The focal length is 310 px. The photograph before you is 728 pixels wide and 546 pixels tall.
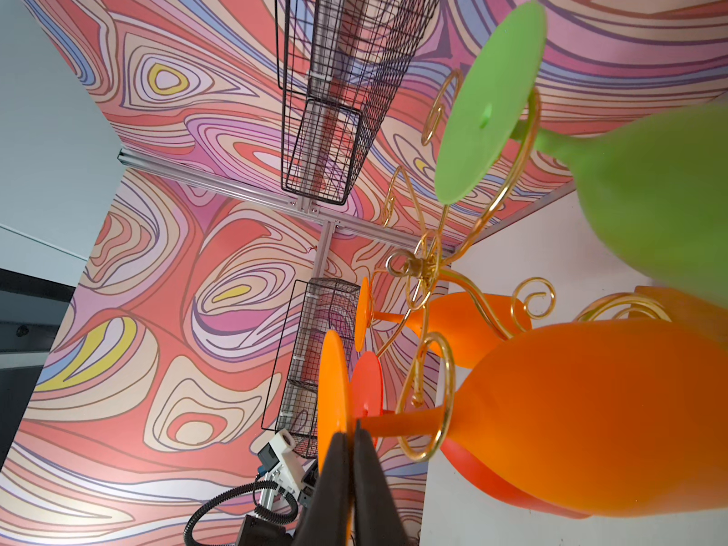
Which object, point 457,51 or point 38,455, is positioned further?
point 38,455

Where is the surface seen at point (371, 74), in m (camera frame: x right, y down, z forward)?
(0.009, -0.278, 0.460)

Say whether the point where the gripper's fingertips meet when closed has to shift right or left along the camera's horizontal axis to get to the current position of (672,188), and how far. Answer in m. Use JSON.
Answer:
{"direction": "right", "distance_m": 0.129}

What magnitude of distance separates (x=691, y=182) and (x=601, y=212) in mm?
30

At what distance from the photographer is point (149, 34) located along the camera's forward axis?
18.53 inches

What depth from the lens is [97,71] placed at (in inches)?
21.98

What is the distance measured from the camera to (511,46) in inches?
4.89

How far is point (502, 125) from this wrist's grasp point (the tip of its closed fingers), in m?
0.120

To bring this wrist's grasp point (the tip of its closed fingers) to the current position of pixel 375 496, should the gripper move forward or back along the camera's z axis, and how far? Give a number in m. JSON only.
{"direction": "back", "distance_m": 0.028}

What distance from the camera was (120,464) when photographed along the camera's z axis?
663 mm

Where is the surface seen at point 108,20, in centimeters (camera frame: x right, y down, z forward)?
(-40.3, -37.2, 45.9)

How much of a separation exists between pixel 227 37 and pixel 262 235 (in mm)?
461

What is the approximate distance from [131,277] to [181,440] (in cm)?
39.4

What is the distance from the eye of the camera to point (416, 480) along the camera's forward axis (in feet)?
2.652

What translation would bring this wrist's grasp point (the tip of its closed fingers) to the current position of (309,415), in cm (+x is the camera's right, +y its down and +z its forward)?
(-13.7, 28.5, 66.9)

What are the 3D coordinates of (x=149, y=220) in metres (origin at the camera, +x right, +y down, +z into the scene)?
(-0.566, -0.129, 0.776)

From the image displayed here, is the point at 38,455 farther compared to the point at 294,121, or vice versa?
the point at 38,455

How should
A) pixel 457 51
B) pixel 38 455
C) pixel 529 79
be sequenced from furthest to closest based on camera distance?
pixel 38 455 → pixel 457 51 → pixel 529 79

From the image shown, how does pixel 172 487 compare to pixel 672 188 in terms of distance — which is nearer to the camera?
pixel 672 188

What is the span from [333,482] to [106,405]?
881 mm

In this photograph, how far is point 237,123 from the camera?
621mm

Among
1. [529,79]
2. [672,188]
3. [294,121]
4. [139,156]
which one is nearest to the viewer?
[529,79]

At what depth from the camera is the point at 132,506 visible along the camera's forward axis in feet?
2.149

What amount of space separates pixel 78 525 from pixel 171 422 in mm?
248

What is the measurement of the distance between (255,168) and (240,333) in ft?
1.299

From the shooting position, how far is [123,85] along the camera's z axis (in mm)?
578

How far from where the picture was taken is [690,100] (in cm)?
39.8
